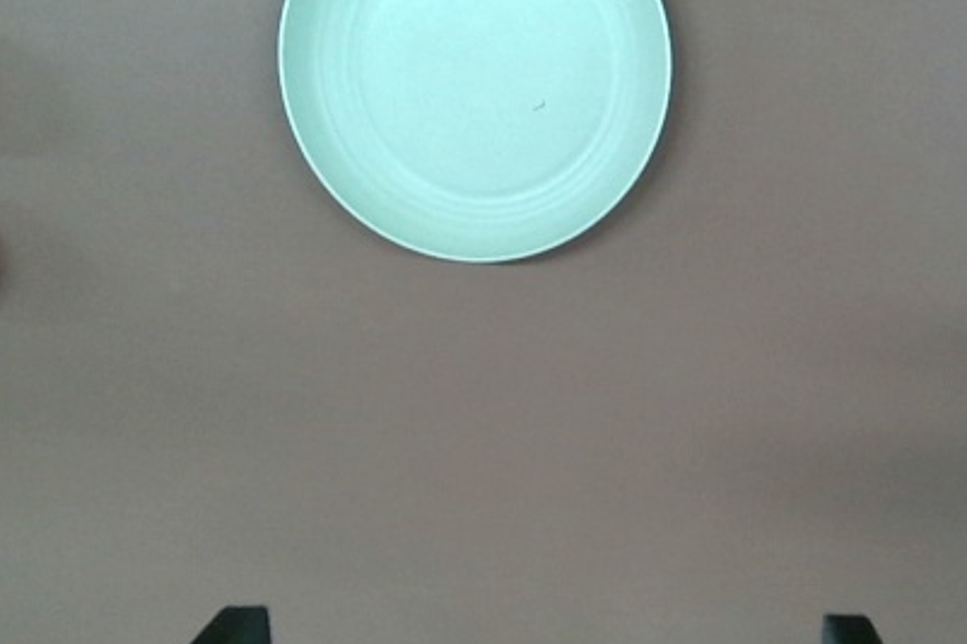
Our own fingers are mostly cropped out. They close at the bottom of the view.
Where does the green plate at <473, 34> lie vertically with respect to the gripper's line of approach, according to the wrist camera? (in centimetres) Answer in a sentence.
The TCP, moving up or down in the tool frame to center on the green plate at <473, 34>, needs to go 16.5 cm up.
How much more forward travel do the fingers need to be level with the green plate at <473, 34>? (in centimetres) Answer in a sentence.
The along-axis distance from the fingertips to the green plate at <473, 34> works out to 40.9 cm.
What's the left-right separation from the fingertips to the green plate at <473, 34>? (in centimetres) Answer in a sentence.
The off-center distance of the green plate at <473, 34> from the gripper centerline is 6.9 cm left.
